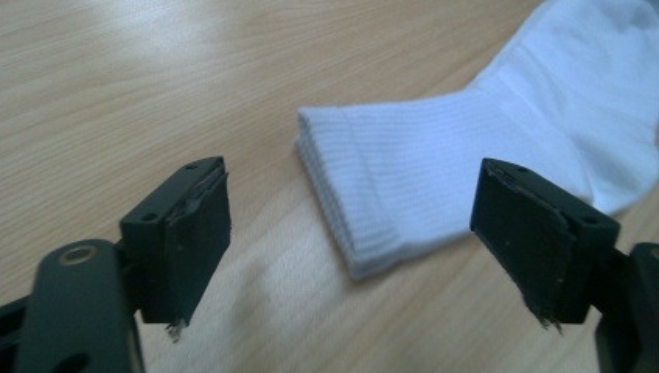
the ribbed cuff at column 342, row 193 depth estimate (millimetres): 140
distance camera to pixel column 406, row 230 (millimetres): 136
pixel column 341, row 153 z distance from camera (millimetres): 150
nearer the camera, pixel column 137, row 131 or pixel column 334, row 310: pixel column 334, row 310
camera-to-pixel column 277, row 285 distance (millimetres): 130
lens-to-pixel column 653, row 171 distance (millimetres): 160
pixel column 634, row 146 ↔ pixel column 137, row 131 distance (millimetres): 246
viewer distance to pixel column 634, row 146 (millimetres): 168
